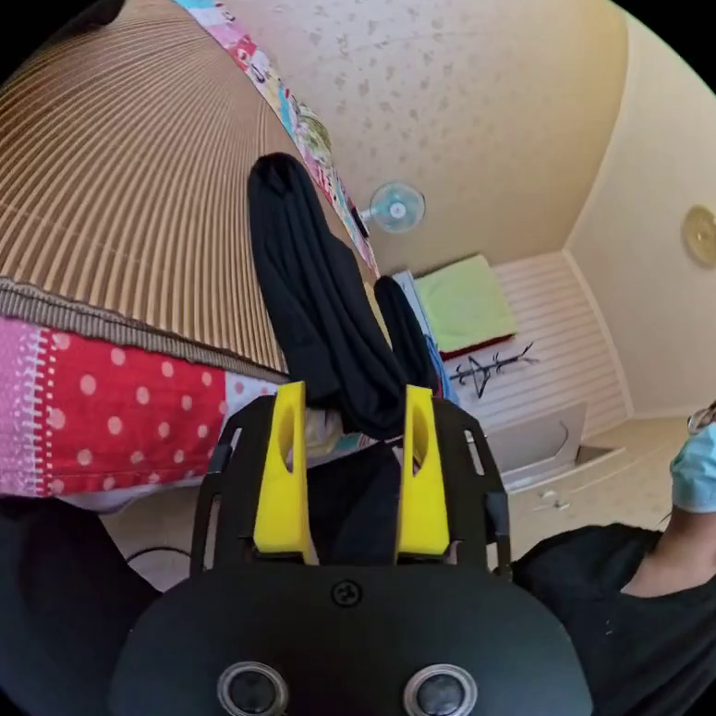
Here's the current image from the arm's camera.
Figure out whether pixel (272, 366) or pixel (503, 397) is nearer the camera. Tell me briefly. pixel (272, 366)
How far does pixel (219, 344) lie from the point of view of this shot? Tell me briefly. Maybe 0.18 meters.
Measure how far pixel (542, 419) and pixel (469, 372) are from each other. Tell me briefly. About 0.89 meters apart.
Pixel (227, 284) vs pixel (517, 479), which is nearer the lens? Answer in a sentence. Pixel (227, 284) is nearer.
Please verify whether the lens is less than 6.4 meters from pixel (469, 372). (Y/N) Y
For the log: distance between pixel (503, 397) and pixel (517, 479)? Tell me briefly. Looks like 0.90 meters.
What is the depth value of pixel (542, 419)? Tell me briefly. Maybe 2.13 meters.
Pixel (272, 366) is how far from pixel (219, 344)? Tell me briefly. Approximately 0.06 meters.
